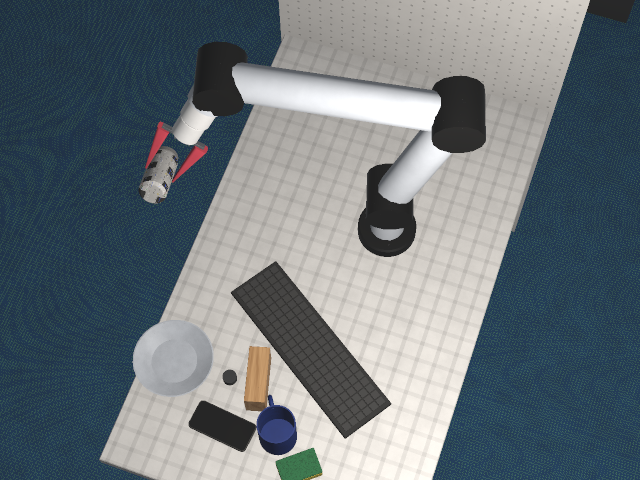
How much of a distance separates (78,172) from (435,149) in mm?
1644

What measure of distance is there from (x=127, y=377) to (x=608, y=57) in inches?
72.17

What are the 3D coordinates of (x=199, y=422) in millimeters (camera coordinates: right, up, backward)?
(-266, -404, -2649)

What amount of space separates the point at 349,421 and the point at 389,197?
1.642 feet

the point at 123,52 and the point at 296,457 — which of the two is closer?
the point at 296,457

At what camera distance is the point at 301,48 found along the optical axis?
306.3cm

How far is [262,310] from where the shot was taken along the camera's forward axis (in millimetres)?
2751

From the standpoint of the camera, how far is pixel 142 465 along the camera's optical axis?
2619 millimetres

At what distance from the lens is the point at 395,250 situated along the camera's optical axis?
2790 millimetres

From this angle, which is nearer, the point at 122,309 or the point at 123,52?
the point at 122,309

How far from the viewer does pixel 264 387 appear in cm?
261.4

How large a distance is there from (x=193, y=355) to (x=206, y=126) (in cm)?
54.6

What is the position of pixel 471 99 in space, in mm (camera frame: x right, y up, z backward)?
(291, 270, -2303)

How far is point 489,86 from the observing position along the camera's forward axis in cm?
297.1

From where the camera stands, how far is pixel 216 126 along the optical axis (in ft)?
12.40

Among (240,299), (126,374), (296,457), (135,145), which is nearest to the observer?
(296,457)

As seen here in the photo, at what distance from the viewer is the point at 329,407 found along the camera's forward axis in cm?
265.1
